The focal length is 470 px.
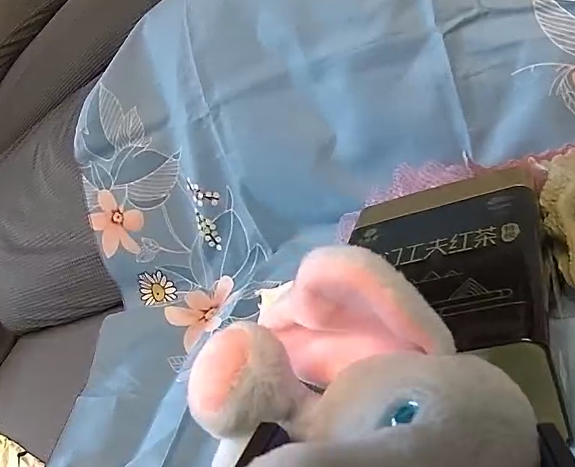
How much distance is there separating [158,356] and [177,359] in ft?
0.081

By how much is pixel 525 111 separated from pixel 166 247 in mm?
439

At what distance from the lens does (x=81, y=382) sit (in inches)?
21.50

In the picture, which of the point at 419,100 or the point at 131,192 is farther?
the point at 131,192

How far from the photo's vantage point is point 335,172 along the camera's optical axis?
45.8 centimetres

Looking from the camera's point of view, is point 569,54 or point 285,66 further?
point 285,66

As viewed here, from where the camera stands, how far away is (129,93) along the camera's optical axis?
0.547 metres

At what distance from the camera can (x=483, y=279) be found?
189mm

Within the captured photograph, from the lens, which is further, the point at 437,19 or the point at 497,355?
the point at 437,19

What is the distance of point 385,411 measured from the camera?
94mm

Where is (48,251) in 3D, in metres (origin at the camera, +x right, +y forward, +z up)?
(-0.387, 0.679, -0.011)

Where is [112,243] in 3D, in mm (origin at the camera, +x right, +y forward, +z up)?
(-233, 588, -5)

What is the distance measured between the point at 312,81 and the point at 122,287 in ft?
1.213

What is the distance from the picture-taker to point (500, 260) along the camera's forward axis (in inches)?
7.60

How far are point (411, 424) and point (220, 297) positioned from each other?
498 millimetres

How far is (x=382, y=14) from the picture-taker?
0.369 m

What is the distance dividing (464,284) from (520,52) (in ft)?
0.782

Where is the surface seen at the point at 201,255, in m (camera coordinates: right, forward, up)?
(-0.109, 0.584, -0.025)

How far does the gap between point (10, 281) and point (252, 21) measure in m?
0.653

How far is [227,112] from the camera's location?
0.486 metres

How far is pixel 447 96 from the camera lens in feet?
1.201

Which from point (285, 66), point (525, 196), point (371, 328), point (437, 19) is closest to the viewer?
point (371, 328)

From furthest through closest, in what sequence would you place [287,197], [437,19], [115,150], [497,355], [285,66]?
[115,150]
[287,197]
[285,66]
[437,19]
[497,355]
